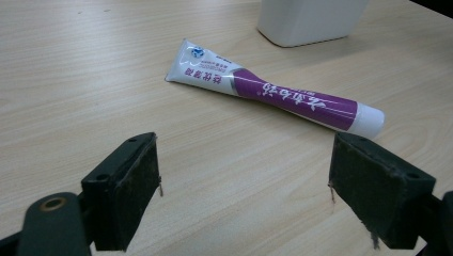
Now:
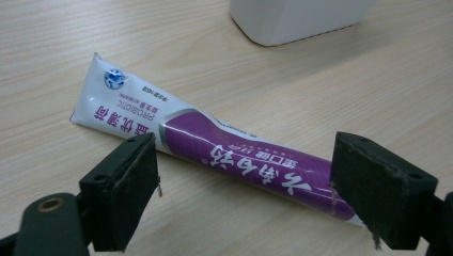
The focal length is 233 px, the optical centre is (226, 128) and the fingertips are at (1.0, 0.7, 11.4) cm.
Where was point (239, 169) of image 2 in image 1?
[280, 96]
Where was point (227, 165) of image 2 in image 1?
[273, 94]
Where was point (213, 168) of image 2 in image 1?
[263, 97]
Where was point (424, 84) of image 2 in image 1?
[397, 72]
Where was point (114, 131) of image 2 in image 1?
[197, 82]
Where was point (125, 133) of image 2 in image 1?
[205, 82]
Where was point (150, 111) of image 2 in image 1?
[222, 67]
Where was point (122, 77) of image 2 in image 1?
[202, 51]
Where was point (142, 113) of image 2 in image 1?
[217, 69]
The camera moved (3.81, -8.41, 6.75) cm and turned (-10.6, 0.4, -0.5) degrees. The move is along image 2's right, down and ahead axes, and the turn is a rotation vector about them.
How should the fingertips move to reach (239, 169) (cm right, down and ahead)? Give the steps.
Match in image 1: (280, 96)
Lens distortion: small
Corrected for the turn = (280, 96) rotated by (10.6, -0.4, 0.5) degrees = (281, 51)
Parallax in y = 51 - 169 = -118 px
Pixels from centre = 51 - 128 = -77 px
Depth = (focal length * move down - pixels from centre * move ahead) / parallax = (233 * (-8.41) - (-77) * 6.75) / (-118) = (-1959.53 - (-519.75)) / (-118) = -1439.78 / (-118) = 12.2 cm
Right of the camera = (x - centre x) * depth / focal length = (239 - 226) * 12.2 / 233 = 0.7 cm
Down from the camera = (y - centre y) * depth / focal length = (169 - 128) * 12.2 / 233 = 2.1 cm
Offset = (right, down, depth) - fingertips = (0.7, 2.1, 12.2) - (1.0, 0.7, 11.4) = (-0.3, 1.4, 0.8) cm
Between the fingers? maybe
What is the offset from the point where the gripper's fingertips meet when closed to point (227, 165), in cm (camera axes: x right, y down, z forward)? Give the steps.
Match in image 1: (273, 94)
Lens distortion: small
Corrected for the turn = (273, 94) rotated by (10.6, -0.4, 0.5) degrees = (274, 49)
Parallax in y = 49 - 165 = -116 px
Pixels from centre = 49 - 128 = -79 px
Depth = (focal length * move down - pixels from centre * move ahead) / parallax = (233 * (-8.41) - (-79) * 6.75) / (-116) = (-1959.53 - (-533.25)) / (-116) = -1426.28 / (-116) = 12.3 cm
Right of the camera = (x - centre x) * depth / focal length = (227 - 226) * 12.3 / 233 = 0.1 cm
Down from the camera = (y - centre y) * depth / focal length = (165 - 128) * 12.3 / 233 = 2.0 cm
Offset = (right, down, depth) - fingertips = (0.1, 2.0, 12.3) - (1.0, 0.7, 11.4) = (-0.9, 1.3, 0.9) cm
Between the fingers? maybe
